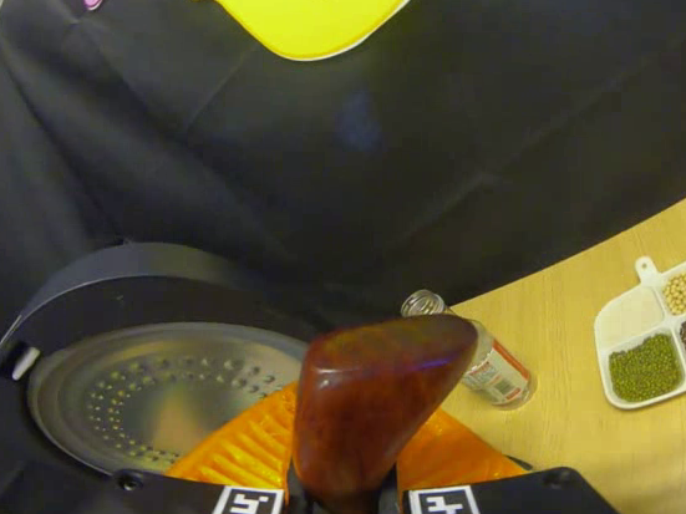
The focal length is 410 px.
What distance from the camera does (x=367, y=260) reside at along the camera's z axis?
0.629 meters

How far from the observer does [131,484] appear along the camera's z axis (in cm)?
6.9

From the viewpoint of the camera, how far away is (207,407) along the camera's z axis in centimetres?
18.3

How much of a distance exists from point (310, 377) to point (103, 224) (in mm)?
818

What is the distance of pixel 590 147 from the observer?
1.390 ft

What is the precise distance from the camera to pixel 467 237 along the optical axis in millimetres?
558

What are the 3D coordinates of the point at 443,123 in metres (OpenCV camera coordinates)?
(0.129, -0.190, 0.467)

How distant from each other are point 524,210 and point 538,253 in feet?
0.276

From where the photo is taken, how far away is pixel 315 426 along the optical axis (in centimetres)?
7.0

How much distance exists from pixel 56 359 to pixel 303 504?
0.453 ft

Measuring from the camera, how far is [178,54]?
50.1 cm

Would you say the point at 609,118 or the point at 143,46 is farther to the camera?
the point at 143,46

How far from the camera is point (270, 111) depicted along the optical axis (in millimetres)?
518

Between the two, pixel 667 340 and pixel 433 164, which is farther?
pixel 433 164

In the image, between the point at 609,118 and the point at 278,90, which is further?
the point at 278,90

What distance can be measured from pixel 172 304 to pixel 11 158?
0.842 m

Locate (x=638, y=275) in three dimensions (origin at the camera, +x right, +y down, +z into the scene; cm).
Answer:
(34.7, 3.7, 37.7)
